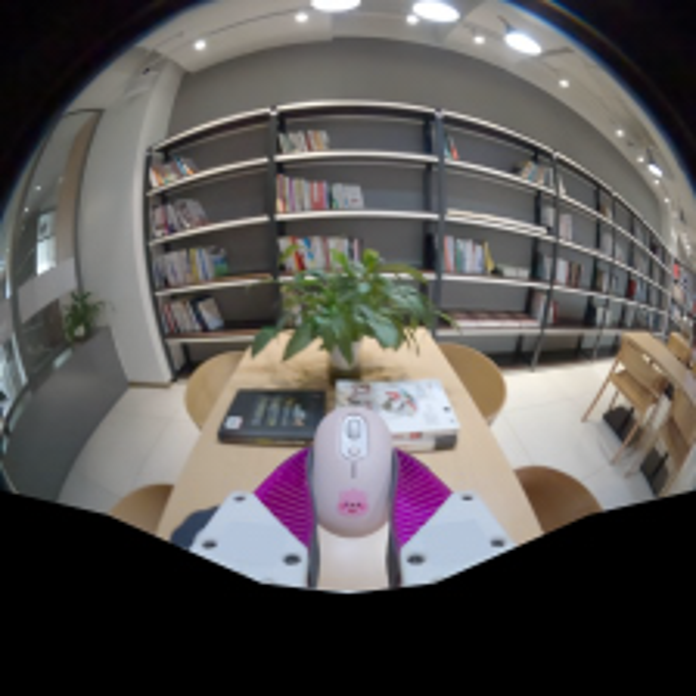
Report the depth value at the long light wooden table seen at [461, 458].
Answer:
1.7 feet.
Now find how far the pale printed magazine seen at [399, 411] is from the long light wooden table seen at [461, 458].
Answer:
0.6 feet.
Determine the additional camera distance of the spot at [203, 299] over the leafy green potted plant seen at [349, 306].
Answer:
4.6 feet.
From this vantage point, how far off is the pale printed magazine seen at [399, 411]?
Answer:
1.9 feet.
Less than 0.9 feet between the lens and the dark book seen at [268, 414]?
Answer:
No.
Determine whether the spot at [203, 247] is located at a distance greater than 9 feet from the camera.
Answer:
No.
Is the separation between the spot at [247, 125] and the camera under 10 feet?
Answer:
Yes.
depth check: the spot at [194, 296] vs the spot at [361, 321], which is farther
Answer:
The spot at [194, 296].
